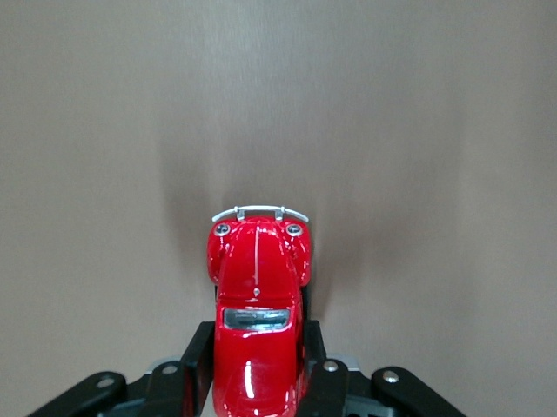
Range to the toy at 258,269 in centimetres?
13.7 centimeters

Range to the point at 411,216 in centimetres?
15.6 centimeters

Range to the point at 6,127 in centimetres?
15.6 centimeters

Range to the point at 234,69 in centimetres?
14.9 centimeters

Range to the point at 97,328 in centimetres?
16.9 centimeters

